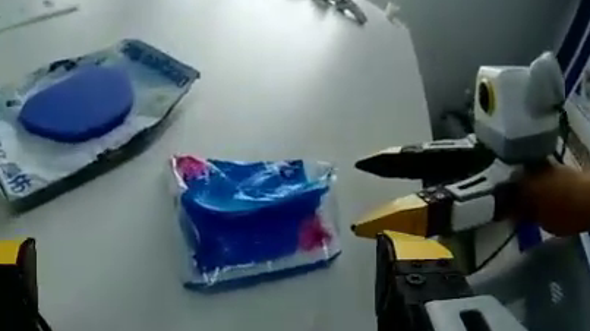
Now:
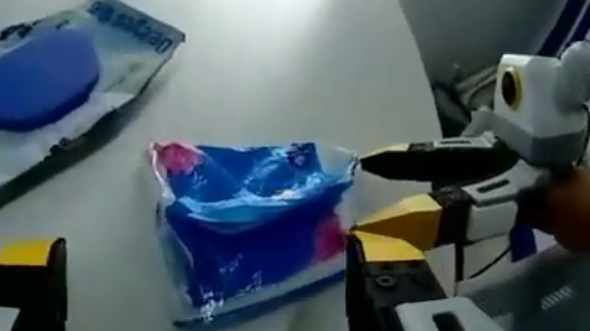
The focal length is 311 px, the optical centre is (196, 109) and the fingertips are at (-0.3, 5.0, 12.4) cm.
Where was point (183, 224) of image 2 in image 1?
[194, 209]
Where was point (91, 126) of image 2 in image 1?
[127, 141]
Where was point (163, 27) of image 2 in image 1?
[182, 66]
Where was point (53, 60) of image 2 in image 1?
[95, 90]
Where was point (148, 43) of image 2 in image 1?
[170, 79]
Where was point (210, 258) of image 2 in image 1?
[214, 238]
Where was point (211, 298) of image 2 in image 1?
[215, 267]
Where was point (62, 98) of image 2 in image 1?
[103, 120]
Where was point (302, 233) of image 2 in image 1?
[288, 227]
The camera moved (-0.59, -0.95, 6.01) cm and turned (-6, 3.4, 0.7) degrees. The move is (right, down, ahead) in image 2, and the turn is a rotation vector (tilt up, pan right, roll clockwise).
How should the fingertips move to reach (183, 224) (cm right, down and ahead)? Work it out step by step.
Match in image 1: (194, 209)
Lens distortion: small
With the camera's turn undone = (194, 209) rotated by (6, -3.4, -0.7) degrees = (177, 174)
Parallax in y = 174 - 224 = -50 px
Pixels from centre = 174 - 109 = 65 px
Depth = (focal length * move down - pixels from centre * move ahead) / parallax = (311 * (-0.95) - 65 * 6.01) / (-50) = (-295.45 - 390.65) / (-50) = -686.1 / (-50) = 13.7 cm
Right of the camera: about -0.6 cm
Down from the camera: about 5.3 cm
From the fingertips = (right, down, depth) - fingertips = (-0.6, 5.3, 13.7) - (-0.3, 5.0, 12.4) = (-0.3, 0.3, 1.3) cm
Between the fingers? maybe
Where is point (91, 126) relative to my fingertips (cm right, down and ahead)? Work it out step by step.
Match in image 1: (127, 141)
Lens distortion: too large to triangulate
Estimated depth: about 17.2 cm
Right of the camera: about -6.1 cm
Down from the camera: about 1.0 cm
From the fingertips = (right, down, depth) - fingertips = (-6.1, 1.0, 17.2) - (-0.3, 5.0, 12.4) = (-5.8, -4.0, 4.8) cm
Between the fingers? no
